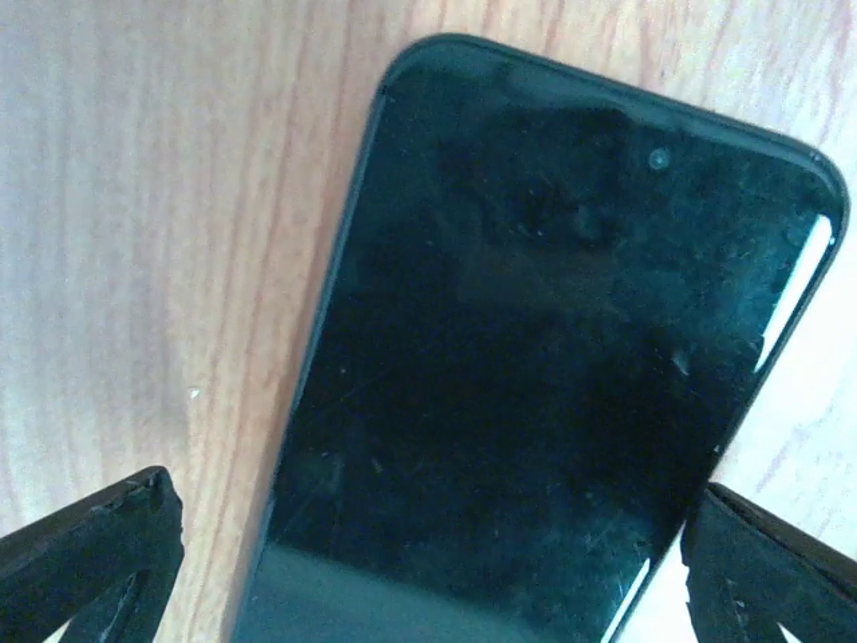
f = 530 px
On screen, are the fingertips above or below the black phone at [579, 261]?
below
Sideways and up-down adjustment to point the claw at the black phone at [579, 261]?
right 0.024 m, up 0.041 m
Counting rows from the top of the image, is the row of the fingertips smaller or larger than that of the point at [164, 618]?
smaller
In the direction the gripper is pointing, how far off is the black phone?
0.013 m
